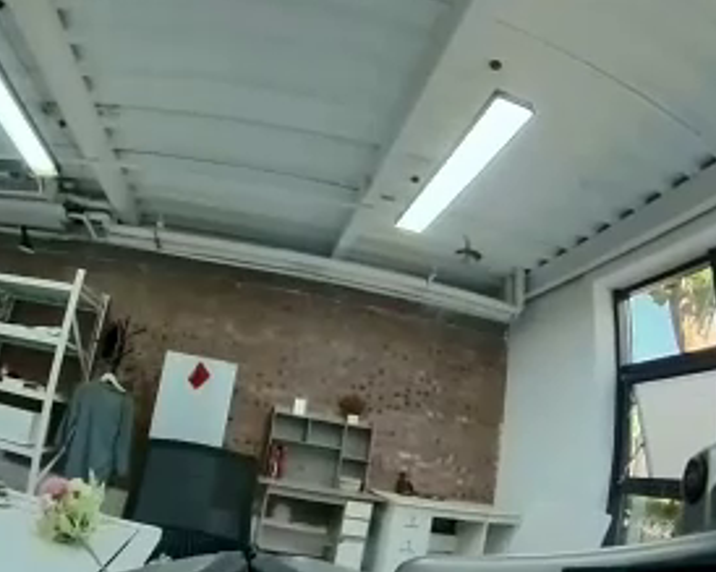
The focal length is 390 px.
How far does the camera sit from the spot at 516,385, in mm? Approx. 3676mm.
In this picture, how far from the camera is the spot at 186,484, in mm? Approx. 1185mm.
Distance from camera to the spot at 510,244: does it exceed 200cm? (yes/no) Yes.
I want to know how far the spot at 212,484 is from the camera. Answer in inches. Approx. 48.0in.
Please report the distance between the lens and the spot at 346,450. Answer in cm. Approx. 308.8cm.
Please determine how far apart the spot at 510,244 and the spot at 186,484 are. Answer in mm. Approx. 3037mm.
